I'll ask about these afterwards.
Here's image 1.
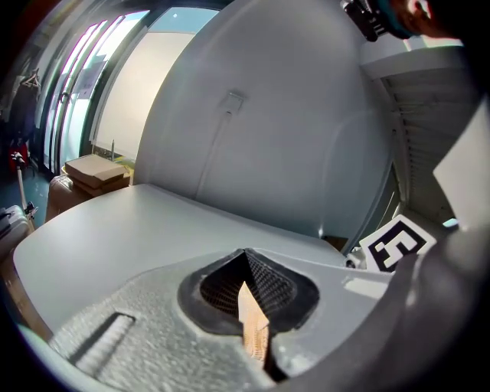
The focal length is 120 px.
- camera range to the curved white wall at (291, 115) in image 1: 21 in
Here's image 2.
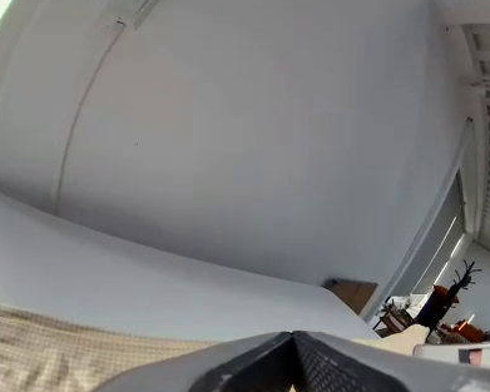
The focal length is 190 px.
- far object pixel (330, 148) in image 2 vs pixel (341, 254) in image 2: pixel (341, 254) in image 2
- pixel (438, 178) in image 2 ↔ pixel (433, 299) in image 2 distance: 95 in
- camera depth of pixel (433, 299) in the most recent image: 68 in
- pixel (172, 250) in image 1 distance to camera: 9 in
